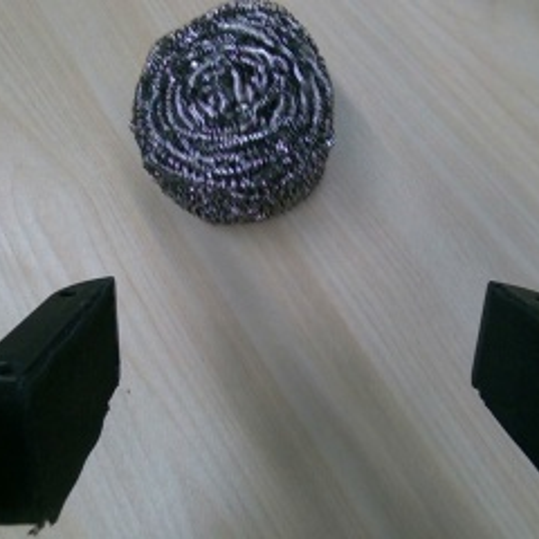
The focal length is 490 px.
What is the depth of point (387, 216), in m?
0.16
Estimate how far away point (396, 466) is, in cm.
14.2
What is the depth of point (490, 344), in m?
0.09
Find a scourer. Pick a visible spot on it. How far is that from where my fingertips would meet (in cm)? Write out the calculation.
Where the fingertips would meet: pixel (287, 297), depth ≈ 11.2 cm
Scourer: pixel (236, 106), depth ≈ 12.6 cm
Forward = object depth - fingertip depth = 12.6 - 11.2 = 1.4 cm
Right of the fingertips ≈ -1.2 cm
Down from the fingertips ≈ -4.9 cm
Total distance = √(forward² + right² + down²) = √(1.4² + (-1.2)² + (-4.9)²) = 5.2 cm
